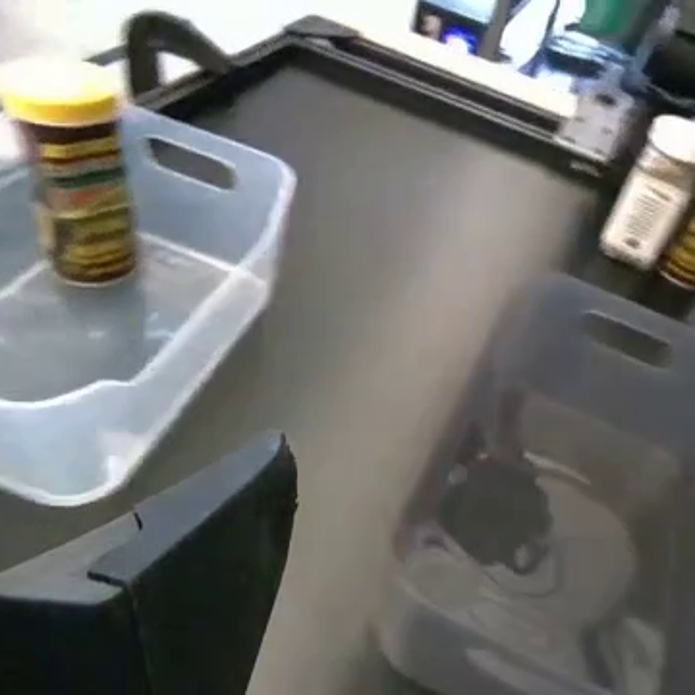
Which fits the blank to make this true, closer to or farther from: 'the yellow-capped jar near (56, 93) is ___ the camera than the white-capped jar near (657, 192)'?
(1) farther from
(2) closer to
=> (2) closer to
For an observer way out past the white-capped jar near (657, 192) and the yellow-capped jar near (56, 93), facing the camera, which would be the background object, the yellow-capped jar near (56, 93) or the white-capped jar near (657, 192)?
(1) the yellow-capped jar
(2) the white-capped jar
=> (1) the yellow-capped jar
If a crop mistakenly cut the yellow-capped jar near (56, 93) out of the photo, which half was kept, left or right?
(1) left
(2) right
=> (2) right
